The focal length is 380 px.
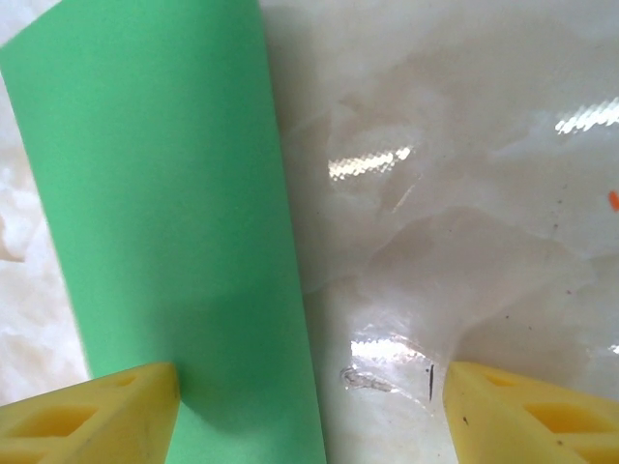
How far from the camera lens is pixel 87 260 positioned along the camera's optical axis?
9.9 centimetres

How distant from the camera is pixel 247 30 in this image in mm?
79

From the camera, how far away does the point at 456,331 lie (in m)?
0.092

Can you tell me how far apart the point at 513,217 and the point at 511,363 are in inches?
1.40

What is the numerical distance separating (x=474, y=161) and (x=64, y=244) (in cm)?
10.7

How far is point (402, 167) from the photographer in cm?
8.7

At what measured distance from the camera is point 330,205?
0.096m

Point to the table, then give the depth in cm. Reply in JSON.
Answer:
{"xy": [464, 193], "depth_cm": 8.4}

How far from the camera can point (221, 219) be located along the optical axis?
0.083 m

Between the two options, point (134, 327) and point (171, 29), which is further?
point (134, 327)

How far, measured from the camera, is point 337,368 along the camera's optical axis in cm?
10.8

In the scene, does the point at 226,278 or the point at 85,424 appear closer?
the point at 85,424

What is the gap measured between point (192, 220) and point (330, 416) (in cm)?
7.2

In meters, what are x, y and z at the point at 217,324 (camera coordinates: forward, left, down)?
(0.088, 0.022, 0.020)

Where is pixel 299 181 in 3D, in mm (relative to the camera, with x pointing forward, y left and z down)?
(98, 3, -14)

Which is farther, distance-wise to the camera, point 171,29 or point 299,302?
point 299,302

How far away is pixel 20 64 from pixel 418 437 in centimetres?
13.8

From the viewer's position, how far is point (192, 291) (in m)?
0.087
